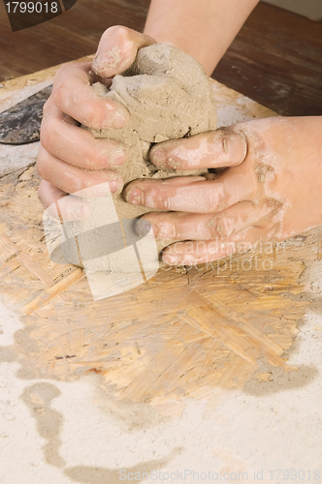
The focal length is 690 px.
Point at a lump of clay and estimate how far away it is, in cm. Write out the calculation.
Position in the image: (153, 119)
Endpoints: (87, 276), (184, 53)
Size in the image = sqrt((184 - 87)^2 + (276 - 53)^2) = 243 px
True size: about 16.0 cm
Distance = focal length * true size / size in the image = 690 * 16.0 / 243 = 45.4 cm
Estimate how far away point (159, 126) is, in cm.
45.6
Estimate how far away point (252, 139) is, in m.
0.482
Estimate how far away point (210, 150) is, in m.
0.457
